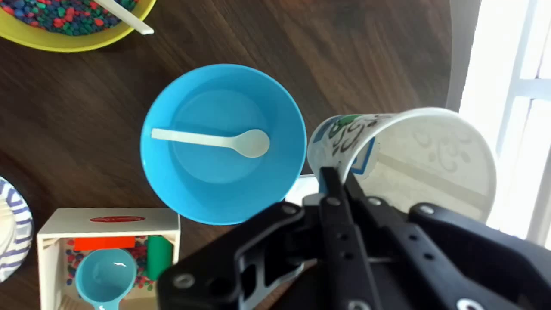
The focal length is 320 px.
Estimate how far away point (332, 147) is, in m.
0.191
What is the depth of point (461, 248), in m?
0.107
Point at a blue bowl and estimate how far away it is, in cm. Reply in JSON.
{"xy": [223, 196], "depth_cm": 39.2}
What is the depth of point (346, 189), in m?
0.144
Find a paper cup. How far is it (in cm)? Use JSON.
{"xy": [339, 135], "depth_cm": 19.1}
